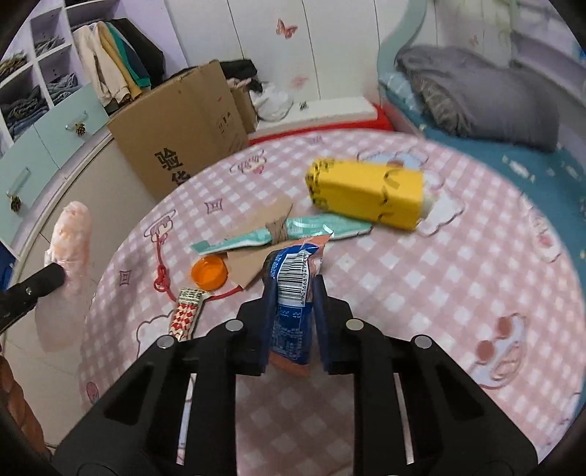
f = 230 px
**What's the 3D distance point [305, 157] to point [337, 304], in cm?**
21.0 centimetres

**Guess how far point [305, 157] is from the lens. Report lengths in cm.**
26.9 centimetres

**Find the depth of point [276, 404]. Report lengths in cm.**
10.9 centimetres

